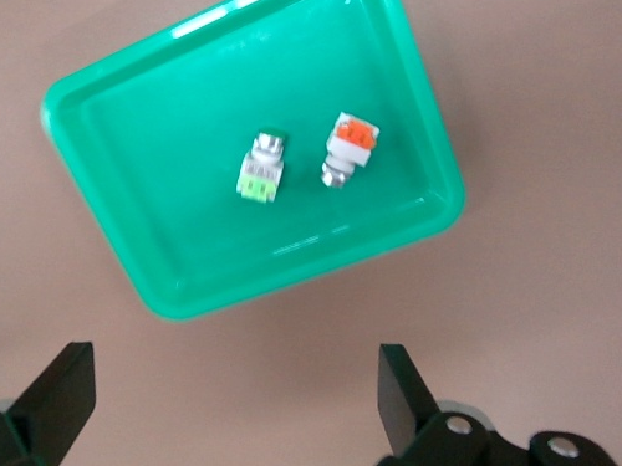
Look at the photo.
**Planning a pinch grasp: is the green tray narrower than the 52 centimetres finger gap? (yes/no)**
yes

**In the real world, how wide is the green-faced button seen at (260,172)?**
Somewhere near 3.7 centimetres.

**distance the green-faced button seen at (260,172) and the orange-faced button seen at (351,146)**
Roughly 8.4 centimetres.

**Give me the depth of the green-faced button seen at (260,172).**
Maybe 43.7 centimetres.

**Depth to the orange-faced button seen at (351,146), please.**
Estimated at 41.9 centimetres.

